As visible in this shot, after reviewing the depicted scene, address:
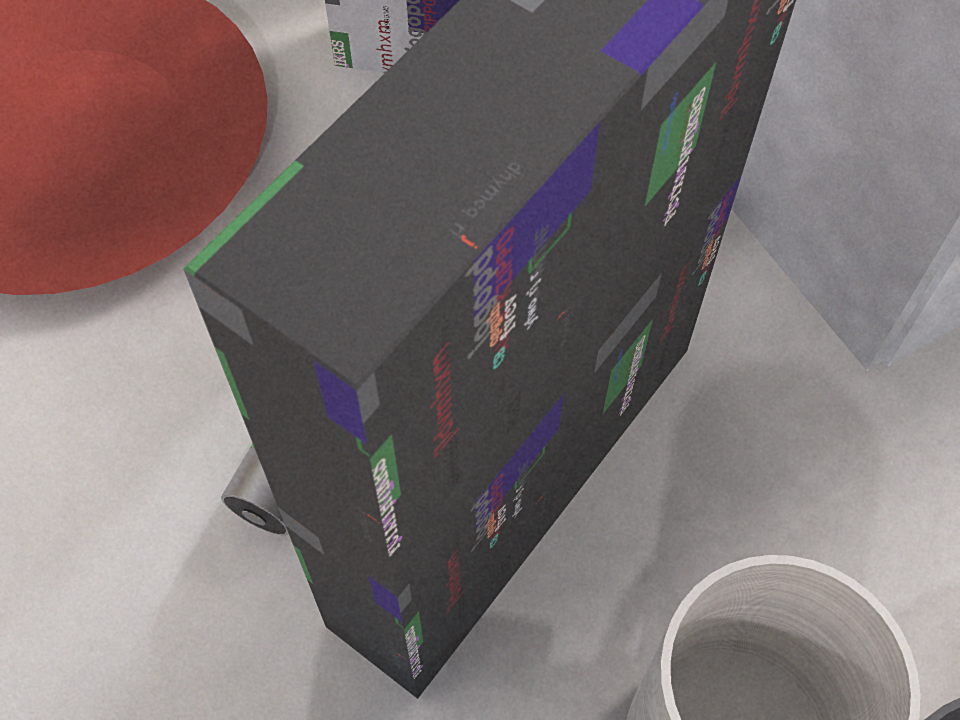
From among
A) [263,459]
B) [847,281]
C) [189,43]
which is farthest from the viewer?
[189,43]

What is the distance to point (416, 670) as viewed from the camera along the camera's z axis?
1.533ft

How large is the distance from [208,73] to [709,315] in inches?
11.38

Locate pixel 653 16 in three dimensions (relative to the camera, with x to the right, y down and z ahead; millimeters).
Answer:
(43, -84, 302)

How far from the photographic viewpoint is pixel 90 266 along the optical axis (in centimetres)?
58.4

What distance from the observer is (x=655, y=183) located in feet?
1.18

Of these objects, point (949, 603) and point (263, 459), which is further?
point (949, 603)

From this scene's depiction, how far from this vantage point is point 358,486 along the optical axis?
12.23 inches

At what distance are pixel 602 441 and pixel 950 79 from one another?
0.20 metres

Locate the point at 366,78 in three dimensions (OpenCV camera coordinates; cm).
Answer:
(-6.1, -15.1, 65.7)

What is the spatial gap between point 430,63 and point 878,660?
259 mm

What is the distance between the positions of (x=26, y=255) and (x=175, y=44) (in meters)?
0.14

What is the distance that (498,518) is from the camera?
1.437 ft

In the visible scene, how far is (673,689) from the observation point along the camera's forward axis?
501 mm

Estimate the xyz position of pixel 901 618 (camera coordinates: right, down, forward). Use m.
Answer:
(0.178, 0.109, 0.519)

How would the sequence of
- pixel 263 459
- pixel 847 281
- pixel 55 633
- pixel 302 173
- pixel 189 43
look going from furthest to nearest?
pixel 189 43 > pixel 847 281 > pixel 55 633 > pixel 263 459 > pixel 302 173

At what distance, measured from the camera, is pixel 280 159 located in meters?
0.63

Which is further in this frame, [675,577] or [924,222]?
[675,577]

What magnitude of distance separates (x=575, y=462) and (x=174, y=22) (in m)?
0.34

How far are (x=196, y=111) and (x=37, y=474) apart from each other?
0.681 ft

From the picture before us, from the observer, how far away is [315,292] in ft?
0.87

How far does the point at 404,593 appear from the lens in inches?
15.14
